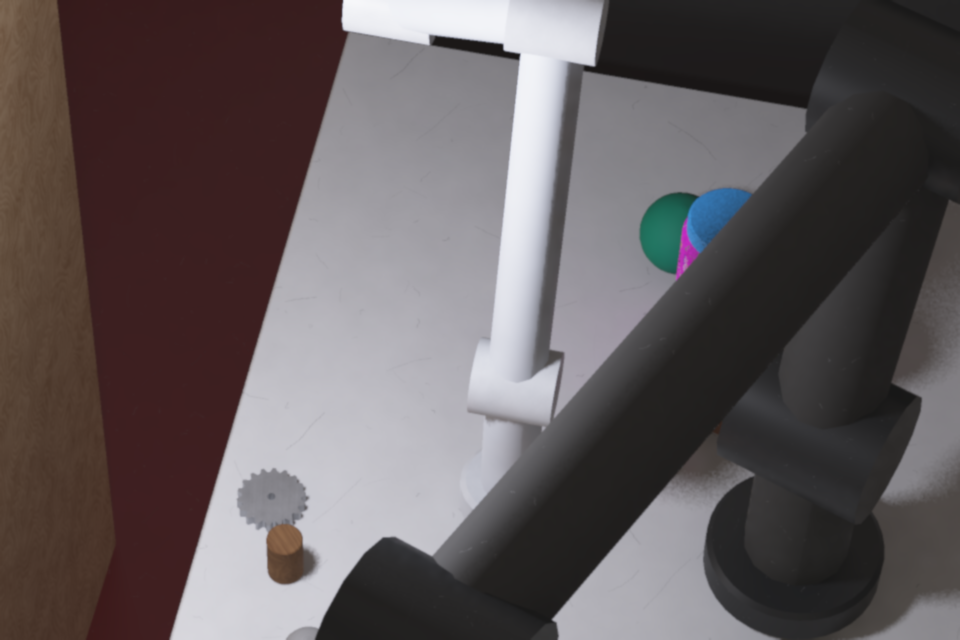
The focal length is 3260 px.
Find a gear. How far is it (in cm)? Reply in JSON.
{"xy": [271, 499], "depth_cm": 250.2}
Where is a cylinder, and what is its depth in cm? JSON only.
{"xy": [285, 554], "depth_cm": 242.3}
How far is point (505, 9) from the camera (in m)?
2.17
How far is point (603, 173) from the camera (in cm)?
270.4
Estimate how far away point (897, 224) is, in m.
2.15
